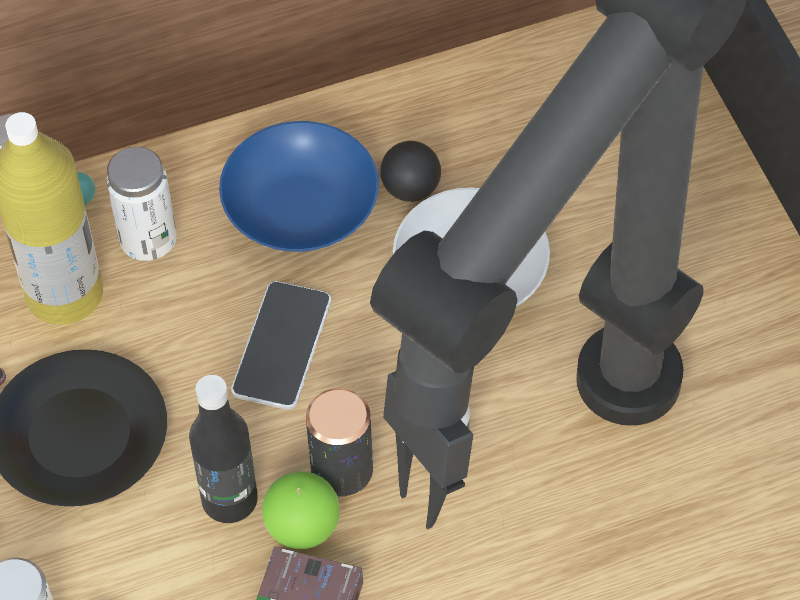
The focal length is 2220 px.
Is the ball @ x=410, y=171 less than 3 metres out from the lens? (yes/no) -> Yes
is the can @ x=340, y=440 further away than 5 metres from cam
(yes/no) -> No
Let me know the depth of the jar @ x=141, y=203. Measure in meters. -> 2.41
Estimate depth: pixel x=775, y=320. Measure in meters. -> 2.46
